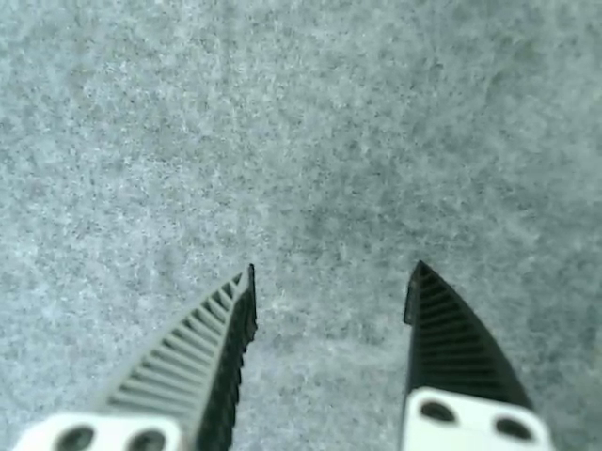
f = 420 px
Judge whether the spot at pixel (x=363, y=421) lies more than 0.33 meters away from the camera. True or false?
False.
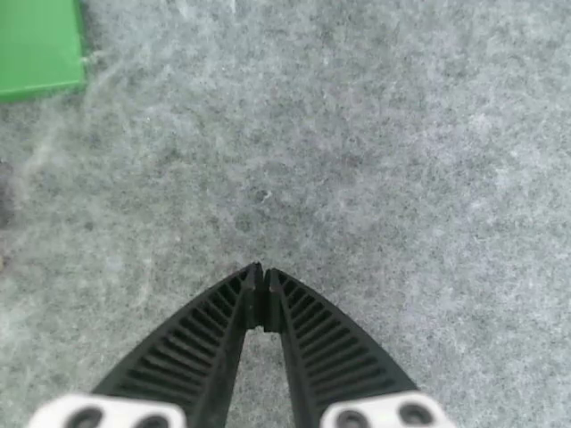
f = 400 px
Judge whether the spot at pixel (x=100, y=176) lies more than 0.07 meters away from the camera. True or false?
True.
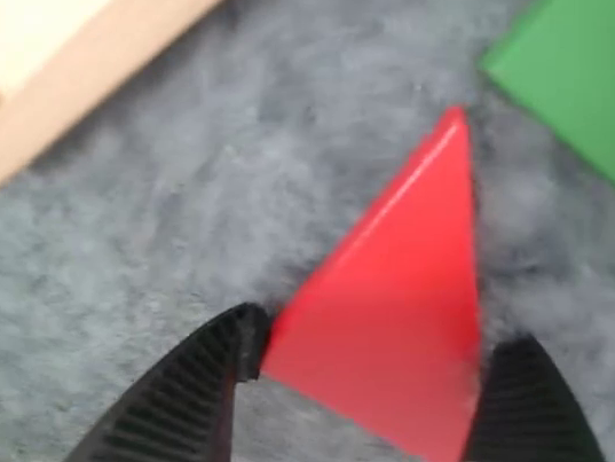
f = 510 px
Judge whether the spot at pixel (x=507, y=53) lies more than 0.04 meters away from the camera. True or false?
True.
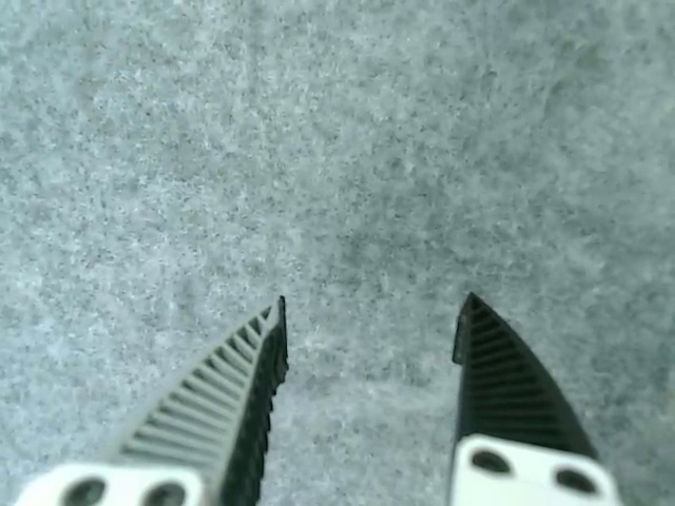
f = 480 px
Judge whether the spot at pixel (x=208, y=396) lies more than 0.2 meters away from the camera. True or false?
False.
